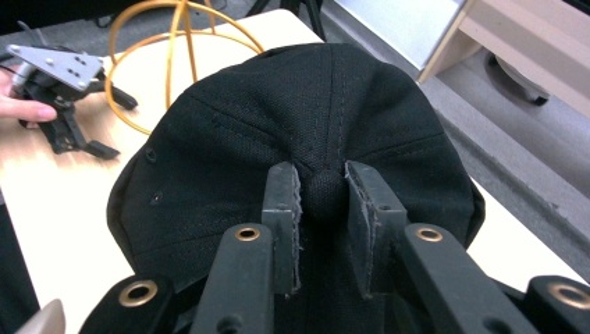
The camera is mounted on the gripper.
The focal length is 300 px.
Prompt: So how far away from us is the black cap near [292, 125] in this picture, in centimeters?
Response: 11.3 cm

Prompt: Find the depth of the spot at [301, 135]. I need it in centimeters.
Response: 11.2 cm

Prompt: Range to the spot at [333, 150], in centimeters?
Response: 11.2 cm

Prompt: Estimate how far the spot at [95, 53] lies from the black cap near [292, 125] in the physical scene. I need it in centimeters.
Response: 161.9 cm

